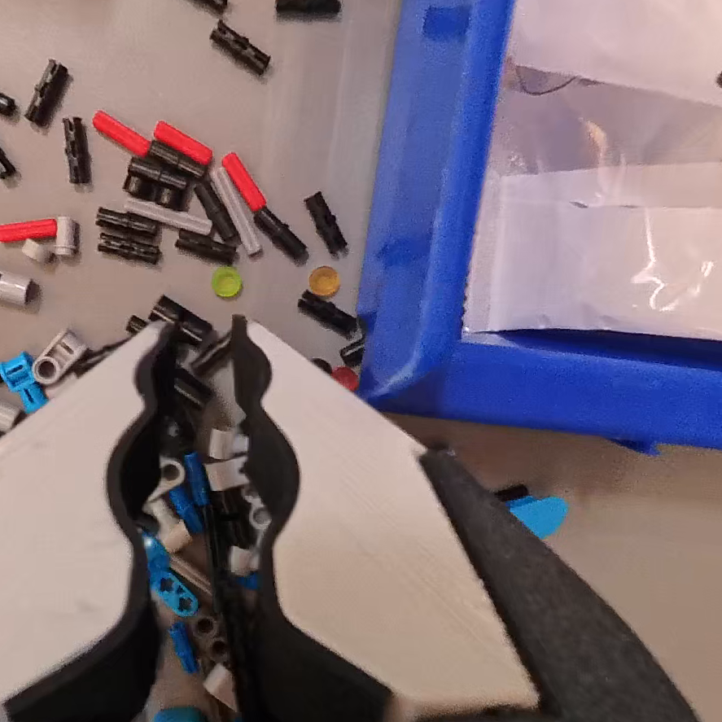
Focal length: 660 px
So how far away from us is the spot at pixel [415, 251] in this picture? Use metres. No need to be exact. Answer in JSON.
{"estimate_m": 0.10}
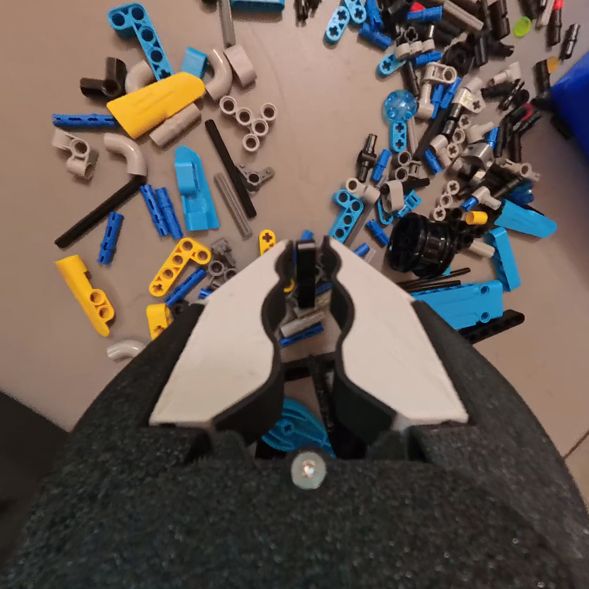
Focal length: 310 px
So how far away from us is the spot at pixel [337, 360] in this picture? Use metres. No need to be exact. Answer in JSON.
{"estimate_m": 0.08}
